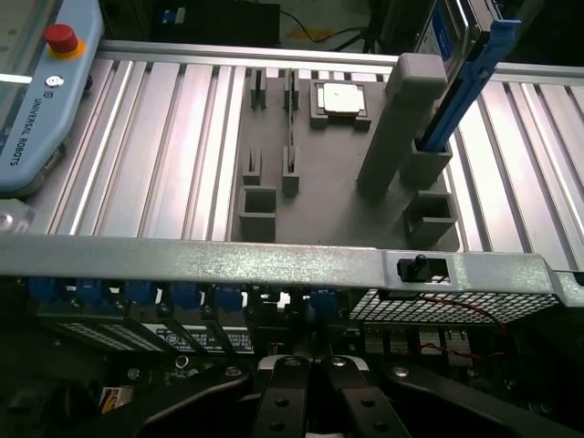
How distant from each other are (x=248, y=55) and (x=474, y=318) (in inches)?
15.20

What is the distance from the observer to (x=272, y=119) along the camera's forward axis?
388 mm

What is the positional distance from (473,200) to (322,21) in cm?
154.9

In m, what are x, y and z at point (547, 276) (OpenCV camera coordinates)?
(0.099, 0.020, 0.138)

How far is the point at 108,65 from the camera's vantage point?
42.6 centimetres

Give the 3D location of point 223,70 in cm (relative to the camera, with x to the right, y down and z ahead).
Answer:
(-8.2, -18.4, 43.1)

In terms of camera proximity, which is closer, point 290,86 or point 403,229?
point 403,229

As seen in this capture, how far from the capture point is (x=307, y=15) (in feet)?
5.368

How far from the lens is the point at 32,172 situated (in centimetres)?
32.1

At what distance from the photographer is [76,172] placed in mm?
352

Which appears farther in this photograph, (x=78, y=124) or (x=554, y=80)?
(x=554, y=80)

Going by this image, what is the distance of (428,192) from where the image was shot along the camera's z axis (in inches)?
12.03

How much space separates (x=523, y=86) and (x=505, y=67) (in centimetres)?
3.5

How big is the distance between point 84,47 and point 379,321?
1.346 ft

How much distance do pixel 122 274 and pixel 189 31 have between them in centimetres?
128.7

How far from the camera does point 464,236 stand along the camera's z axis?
0.340 m

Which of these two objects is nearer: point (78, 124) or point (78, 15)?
point (78, 124)

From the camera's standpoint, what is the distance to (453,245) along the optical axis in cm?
32.8

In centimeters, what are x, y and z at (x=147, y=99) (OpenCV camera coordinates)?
(-16.2, -13.9, 40.2)

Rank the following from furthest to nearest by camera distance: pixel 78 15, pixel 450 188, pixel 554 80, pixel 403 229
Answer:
pixel 554 80, pixel 78 15, pixel 450 188, pixel 403 229

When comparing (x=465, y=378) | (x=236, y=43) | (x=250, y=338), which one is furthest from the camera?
(x=236, y=43)

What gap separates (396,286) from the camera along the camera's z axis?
134 mm

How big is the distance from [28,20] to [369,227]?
45.2 centimetres
